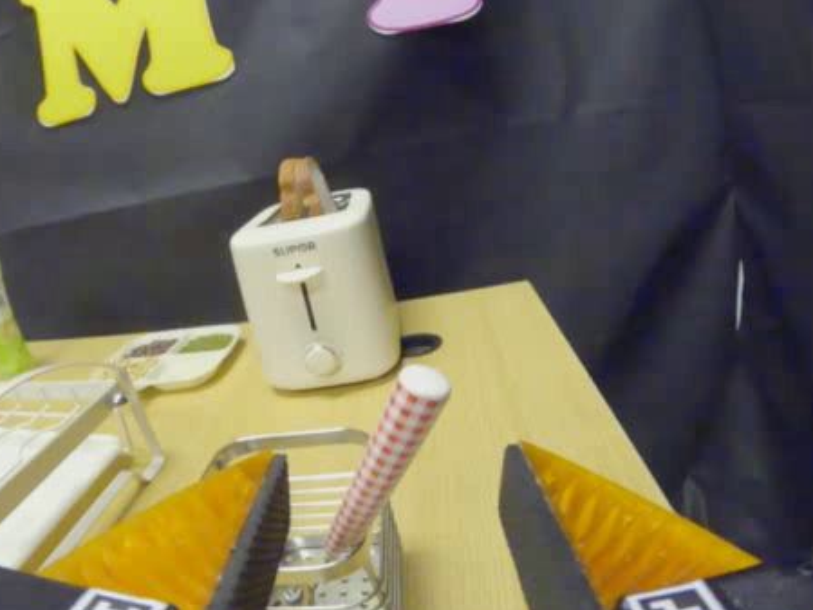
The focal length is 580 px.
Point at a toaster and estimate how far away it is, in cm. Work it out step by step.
Pixel: (317, 291)
Edge pixels: (244, 307), (389, 272)
Size in pixels = sqrt((389 - 244)^2 + (307 - 272)^2) = 149 px
Real size ≈ 13.0 cm
Distance = focal length * real size / size in pixels = 580 * 13.0 / 149 = 50.6 cm
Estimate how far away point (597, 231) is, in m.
0.777
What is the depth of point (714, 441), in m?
0.818
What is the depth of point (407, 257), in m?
0.788
